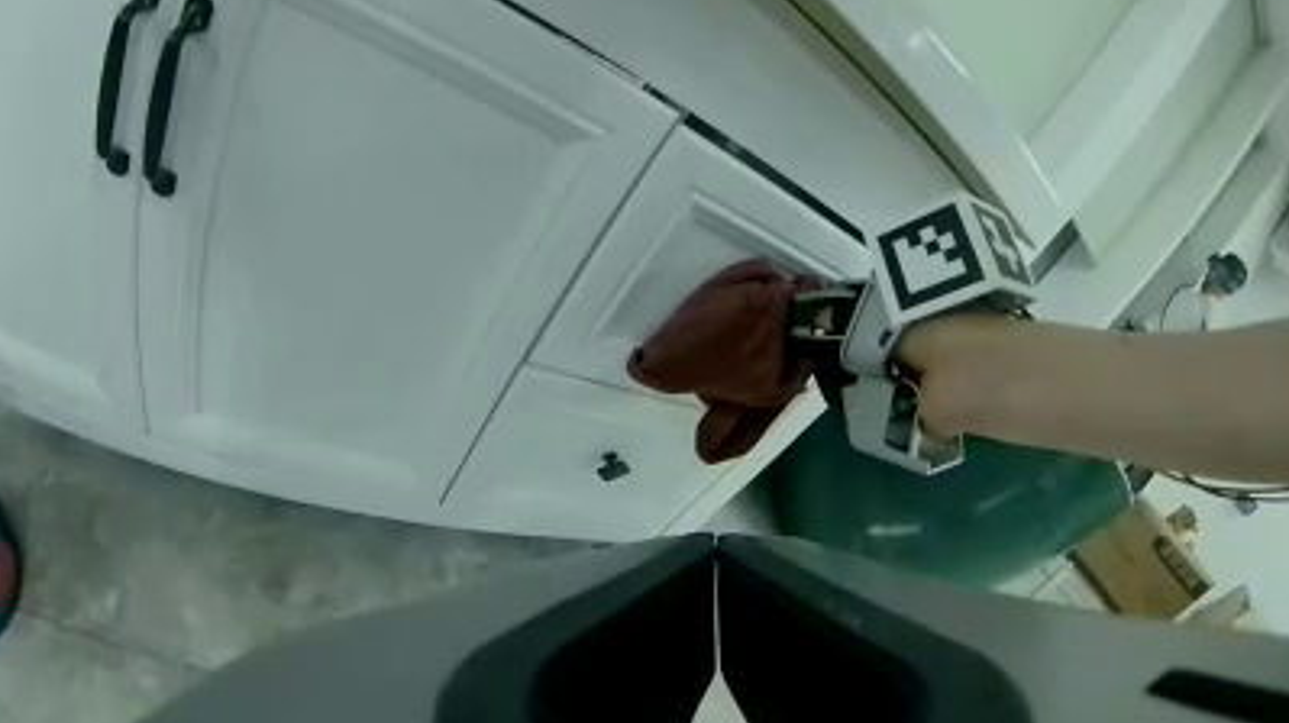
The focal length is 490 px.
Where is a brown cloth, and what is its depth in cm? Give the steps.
Pixel: (718, 346)
Endpoints: (689, 298), (790, 398)
Size in the image = √((790 - 689)² + (398 - 298)²) = 142 px
Physical size ≈ 11.1 cm
Distance from the camera = focal length · physical size / size in the image = 490 · 11.1 / 142 = 38.3 cm
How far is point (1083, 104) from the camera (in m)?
1.058
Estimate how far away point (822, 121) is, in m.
0.312
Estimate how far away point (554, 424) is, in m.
0.408
